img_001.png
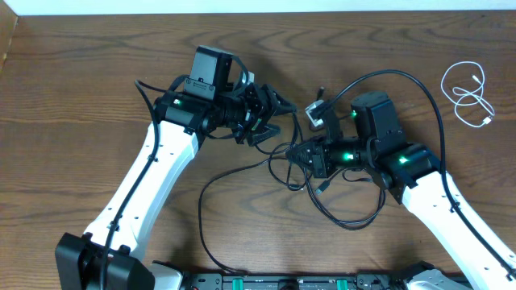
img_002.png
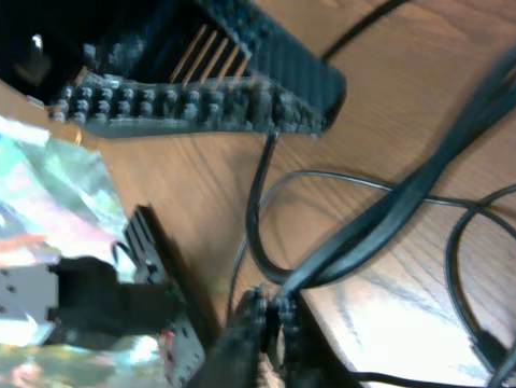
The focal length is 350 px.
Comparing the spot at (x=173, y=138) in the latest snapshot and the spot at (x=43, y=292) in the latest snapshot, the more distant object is the spot at (x=173, y=138) in the latest snapshot.
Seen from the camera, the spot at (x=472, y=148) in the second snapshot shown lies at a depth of 25 centimetres.
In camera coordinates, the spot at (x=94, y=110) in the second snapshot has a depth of 10 centimetres.
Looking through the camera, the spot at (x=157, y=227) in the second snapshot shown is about 56 centimetres away.
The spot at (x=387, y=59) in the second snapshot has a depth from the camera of 32 centimetres.
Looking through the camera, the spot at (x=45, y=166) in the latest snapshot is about 85 centimetres away.
